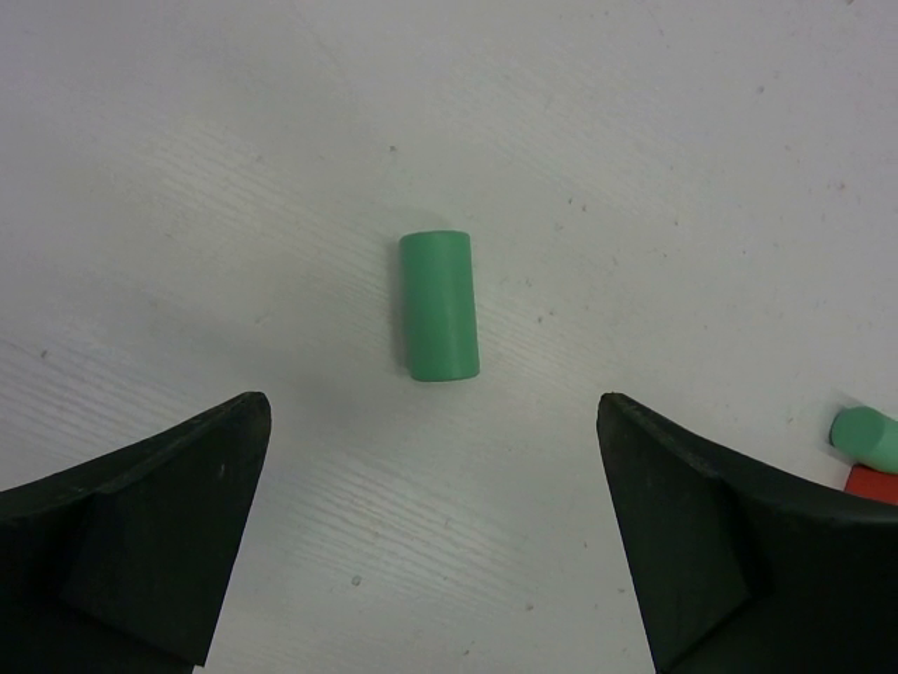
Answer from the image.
<question>Gripper aimed at the green cylinder seen at (438, 274), within 3 cm?</question>
<answer>Yep.</answer>
<question>Give the straight-line distance between the red block and the tool tip. In cm, please.</question>
<answer>29.5</answer>
<question>How much approach distance remains between the fingertips and the green cylinder seen at (438, 274)? In cm, please.</question>
<answer>8.4</answer>
